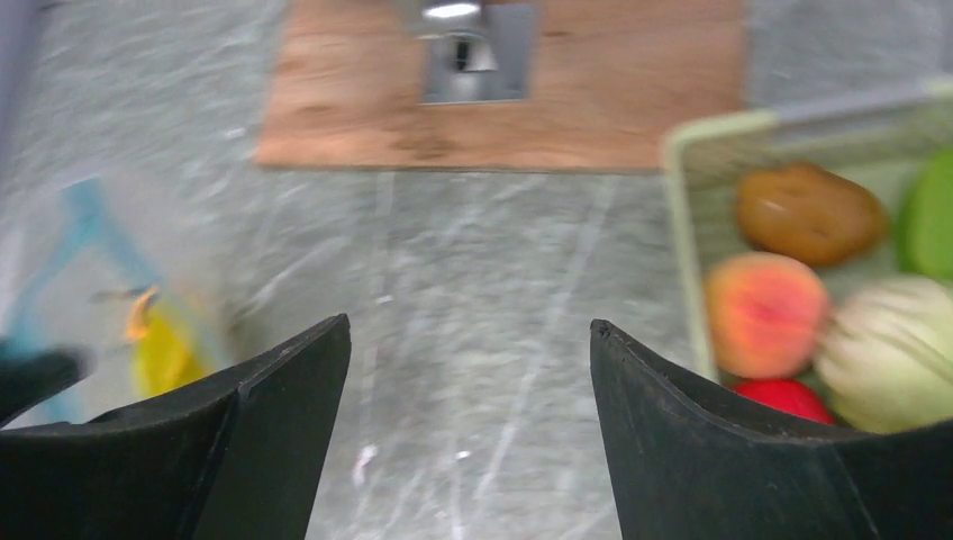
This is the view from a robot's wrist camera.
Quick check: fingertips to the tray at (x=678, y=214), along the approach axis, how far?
13.5 cm
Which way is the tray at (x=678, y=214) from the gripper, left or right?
Right
